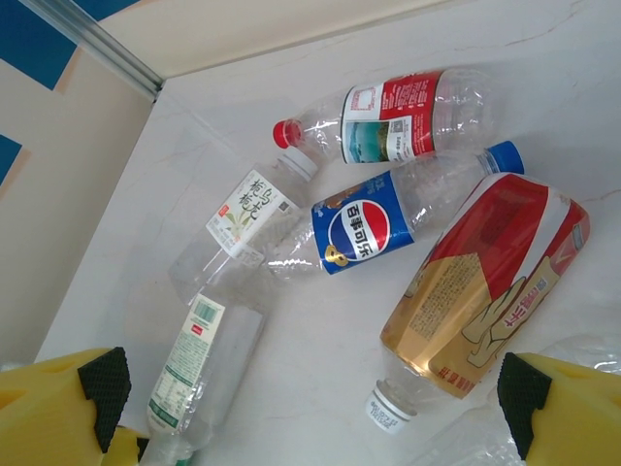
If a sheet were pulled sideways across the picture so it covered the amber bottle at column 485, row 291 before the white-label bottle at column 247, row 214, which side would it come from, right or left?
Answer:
right
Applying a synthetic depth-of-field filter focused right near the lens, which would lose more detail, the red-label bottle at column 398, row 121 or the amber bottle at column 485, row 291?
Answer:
the red-label bottle
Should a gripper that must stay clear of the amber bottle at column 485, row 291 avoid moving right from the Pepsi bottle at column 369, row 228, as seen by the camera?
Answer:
yes
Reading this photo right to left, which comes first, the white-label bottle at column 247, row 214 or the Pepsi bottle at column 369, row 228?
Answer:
the Pepsi bottle
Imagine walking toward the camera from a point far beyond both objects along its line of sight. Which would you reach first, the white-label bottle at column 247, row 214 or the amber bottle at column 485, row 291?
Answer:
the white-label bottle
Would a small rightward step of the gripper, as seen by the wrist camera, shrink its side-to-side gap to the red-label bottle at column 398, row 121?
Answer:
yes
